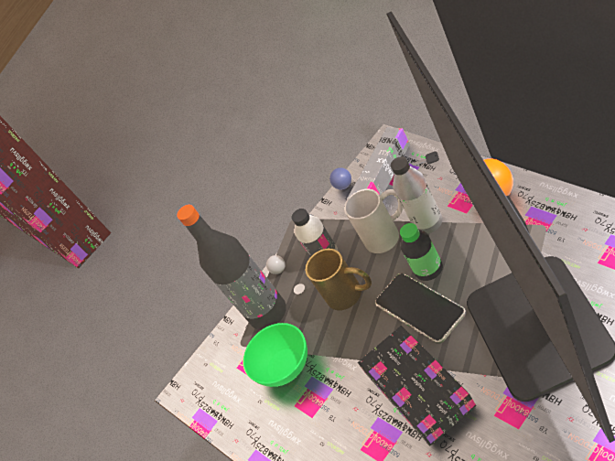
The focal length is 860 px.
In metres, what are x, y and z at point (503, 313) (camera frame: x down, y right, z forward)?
(0.131, 0.311, 1.353)

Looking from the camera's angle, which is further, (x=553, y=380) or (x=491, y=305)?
(x=491, y=305)

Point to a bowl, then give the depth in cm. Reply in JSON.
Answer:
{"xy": [275, 355], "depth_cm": 149.4}

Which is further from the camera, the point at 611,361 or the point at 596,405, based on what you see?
the point at 611,361

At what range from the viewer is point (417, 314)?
1.421 metres

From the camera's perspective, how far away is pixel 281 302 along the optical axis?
1541 mm

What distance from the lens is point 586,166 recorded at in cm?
185.8

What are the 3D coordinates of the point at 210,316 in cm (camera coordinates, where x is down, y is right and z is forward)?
(26.5, -29.6, 263.6)

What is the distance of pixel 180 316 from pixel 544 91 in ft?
4.616

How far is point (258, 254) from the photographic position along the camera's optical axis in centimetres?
271.5

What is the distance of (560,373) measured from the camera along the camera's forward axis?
1.253 meters

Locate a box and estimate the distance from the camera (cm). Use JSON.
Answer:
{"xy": [416, 385], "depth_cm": 130.3}

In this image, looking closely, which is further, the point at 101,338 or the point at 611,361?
the point at 101,338

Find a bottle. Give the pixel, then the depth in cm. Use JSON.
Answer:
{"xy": [415, 196], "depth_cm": 145.2}

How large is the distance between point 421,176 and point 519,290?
253 millimetres

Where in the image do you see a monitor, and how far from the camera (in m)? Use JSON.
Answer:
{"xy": [503, 296], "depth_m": 1.372}

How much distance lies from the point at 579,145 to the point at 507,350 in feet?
2.227

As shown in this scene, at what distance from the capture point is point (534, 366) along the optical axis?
4.190 feet

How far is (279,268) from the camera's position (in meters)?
1.592

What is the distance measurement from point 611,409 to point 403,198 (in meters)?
0.482

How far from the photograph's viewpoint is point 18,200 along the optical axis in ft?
9.122
